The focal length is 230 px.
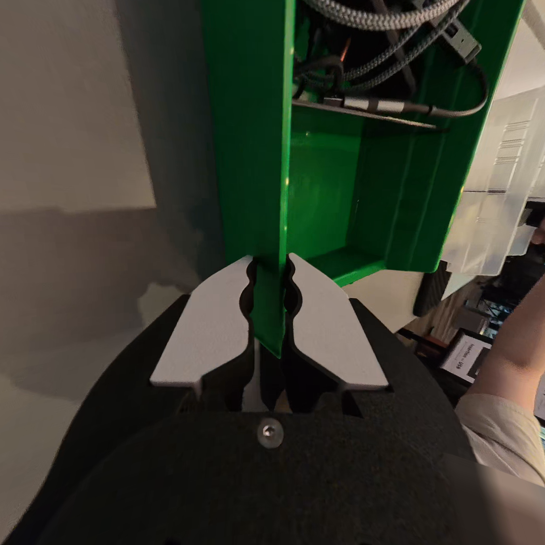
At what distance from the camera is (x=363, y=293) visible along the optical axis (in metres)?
0.39

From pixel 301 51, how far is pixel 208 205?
13.0cm

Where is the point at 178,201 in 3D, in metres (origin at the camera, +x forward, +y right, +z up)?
(0.170, -0.070, 0.053)

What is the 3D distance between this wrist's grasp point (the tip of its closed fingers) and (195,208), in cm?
8.0

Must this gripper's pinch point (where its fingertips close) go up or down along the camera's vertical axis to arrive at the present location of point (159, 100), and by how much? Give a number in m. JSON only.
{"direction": "up", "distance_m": 0.099}

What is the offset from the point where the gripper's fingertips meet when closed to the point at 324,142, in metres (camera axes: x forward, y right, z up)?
(0.069, 0.049, 0.113)

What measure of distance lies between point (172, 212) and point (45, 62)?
90 millimetres

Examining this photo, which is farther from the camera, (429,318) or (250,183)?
(429,318)

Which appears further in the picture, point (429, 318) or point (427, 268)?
point (429, 318)

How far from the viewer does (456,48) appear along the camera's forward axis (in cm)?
16.7

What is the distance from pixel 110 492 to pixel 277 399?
0.30m

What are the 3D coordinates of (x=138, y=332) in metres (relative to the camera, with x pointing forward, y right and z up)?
(0.186, -0.109, -0.049)

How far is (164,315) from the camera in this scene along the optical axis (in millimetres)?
84

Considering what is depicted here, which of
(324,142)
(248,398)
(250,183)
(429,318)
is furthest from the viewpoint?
(429,318)

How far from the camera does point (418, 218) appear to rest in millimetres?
235

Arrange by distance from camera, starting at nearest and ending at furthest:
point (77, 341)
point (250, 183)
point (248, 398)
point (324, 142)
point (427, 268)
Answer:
point (250, 183)
point (77, 341)
point (324, 142)
point (427, 268)
point (248, 398)

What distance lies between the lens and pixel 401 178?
236 millimetres

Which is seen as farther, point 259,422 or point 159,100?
point 159,100

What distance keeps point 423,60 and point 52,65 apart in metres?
0.26

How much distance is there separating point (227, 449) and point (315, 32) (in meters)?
0.23

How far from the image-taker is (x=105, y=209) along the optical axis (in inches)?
5.75

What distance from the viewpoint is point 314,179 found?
0.734ft

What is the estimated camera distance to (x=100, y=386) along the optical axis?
61mm

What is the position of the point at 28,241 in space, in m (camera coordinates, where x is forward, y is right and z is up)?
(0.131, -0.140, 0.018)

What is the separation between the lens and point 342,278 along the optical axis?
22.3 cm

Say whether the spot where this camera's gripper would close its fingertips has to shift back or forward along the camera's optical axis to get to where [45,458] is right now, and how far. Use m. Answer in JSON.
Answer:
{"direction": "forward", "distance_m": 0.034}

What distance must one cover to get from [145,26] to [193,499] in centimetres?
20.6
